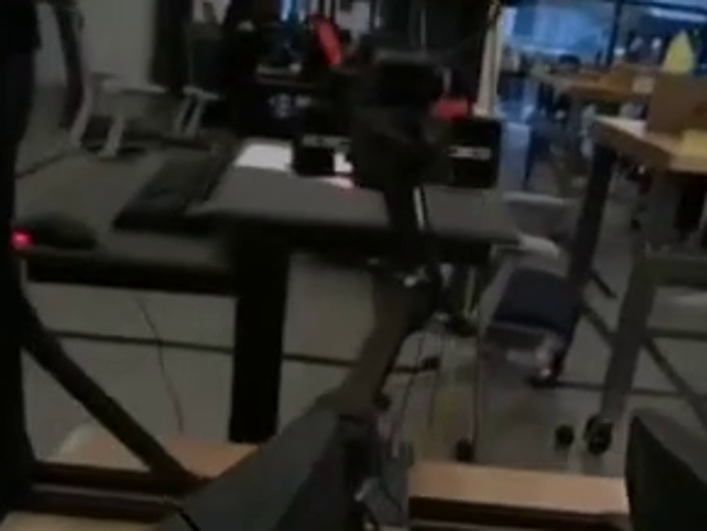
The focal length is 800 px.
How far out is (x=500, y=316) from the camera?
240.0cm

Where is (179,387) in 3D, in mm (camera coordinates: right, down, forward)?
(-579, 413, 2702)

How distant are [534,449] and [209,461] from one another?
1.688 m

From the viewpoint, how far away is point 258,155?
141.2cm

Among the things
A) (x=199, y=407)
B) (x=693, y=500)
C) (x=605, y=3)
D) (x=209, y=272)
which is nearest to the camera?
(x=693, y=500)

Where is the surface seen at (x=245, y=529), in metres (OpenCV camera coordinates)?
(-0.010, 0.024, 0.072)

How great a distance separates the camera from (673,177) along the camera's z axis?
7.268ft

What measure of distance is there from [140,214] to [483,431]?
63.02 inches

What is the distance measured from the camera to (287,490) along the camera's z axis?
81 mm

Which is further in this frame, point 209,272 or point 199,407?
point 199,407

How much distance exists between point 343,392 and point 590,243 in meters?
2.118

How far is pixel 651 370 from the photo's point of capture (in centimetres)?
319.4

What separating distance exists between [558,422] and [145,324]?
161.4cm

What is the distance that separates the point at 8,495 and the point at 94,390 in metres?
0.179

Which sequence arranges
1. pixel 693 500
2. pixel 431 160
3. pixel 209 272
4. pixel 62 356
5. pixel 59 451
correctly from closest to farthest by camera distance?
1. pixel 693 500
2. pixel 431 160
3. pixel 62 356
4. pixel 59 451
5. pixel 209 272

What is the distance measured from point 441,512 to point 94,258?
591mm

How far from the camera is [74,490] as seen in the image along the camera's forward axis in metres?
0.902

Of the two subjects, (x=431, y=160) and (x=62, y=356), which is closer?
(x=431, y=160)

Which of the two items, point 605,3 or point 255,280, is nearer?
point 255,280

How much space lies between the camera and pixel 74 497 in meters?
0.893

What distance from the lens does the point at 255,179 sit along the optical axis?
126.4 cm

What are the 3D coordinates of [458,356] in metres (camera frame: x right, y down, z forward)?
(0.389, 0.334, 2.909)

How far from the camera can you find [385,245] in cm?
112.7
